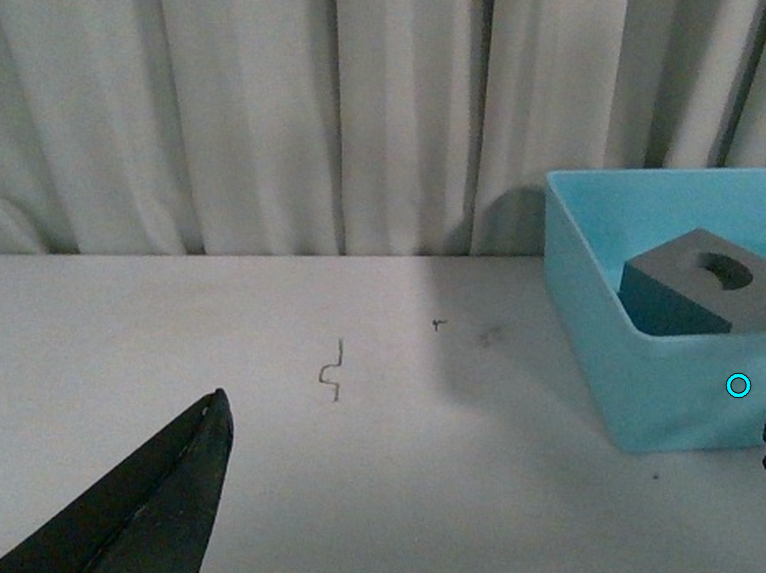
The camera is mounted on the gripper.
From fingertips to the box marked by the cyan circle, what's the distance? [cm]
about 34.4 cm

